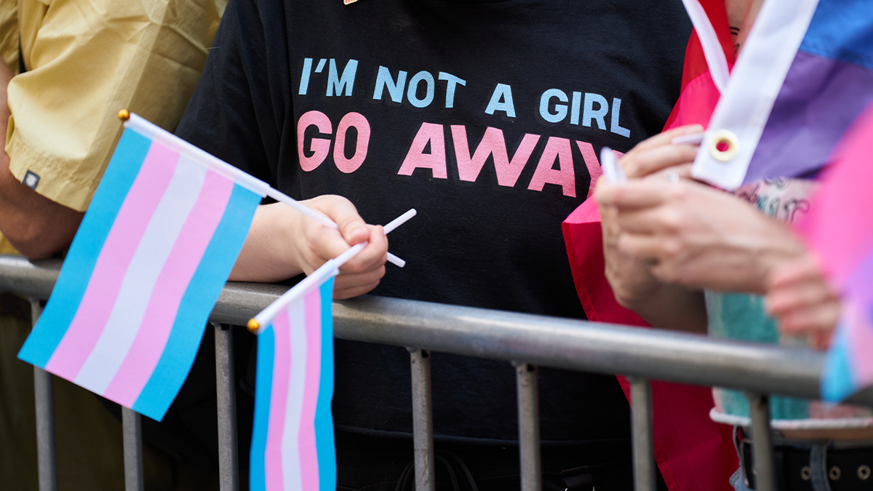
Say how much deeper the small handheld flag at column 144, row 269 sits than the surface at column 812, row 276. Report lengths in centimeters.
22.6
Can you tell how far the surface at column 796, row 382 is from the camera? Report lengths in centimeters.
82.1
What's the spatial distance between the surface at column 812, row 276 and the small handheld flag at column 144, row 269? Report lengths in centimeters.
51.8
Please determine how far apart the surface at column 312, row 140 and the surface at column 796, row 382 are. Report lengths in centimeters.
53.5
